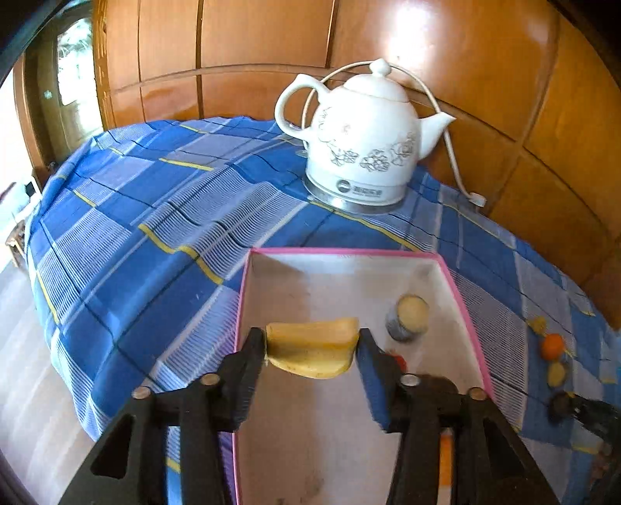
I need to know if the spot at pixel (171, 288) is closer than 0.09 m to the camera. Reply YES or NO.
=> NO
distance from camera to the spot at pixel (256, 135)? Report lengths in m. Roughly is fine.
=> 0.44
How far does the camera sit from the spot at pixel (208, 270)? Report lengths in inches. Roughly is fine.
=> 8
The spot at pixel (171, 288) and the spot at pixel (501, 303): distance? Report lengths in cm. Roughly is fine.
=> 37
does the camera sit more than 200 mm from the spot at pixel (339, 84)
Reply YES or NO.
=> YES
